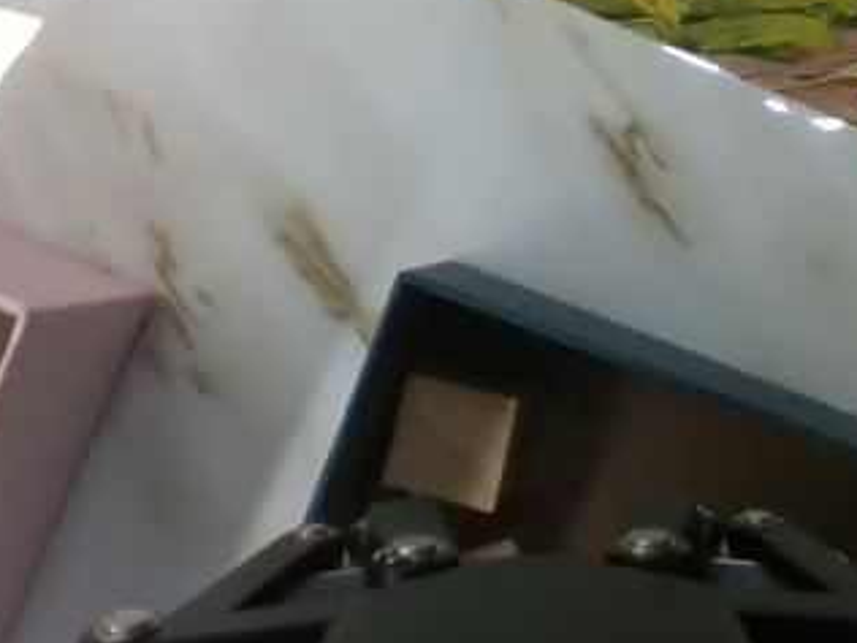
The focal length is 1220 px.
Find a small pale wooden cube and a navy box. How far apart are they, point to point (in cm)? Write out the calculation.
Small pale wooden cube: at (456, 419), depth ≈ 32.0 cm
Navy box: at (638, 419), depth ≈ 34.5 cm
Gap in the image plane ≈ 4.9 cm
Depth gap = 34.5 - 32.0 = 2.5 cm
Distance = √(gap in the image plane² + depth gap²) = √(4.9² + 2.5²) = 5.5 cm
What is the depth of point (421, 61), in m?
0.356
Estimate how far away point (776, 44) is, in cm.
34.8
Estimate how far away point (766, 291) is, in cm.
34.6
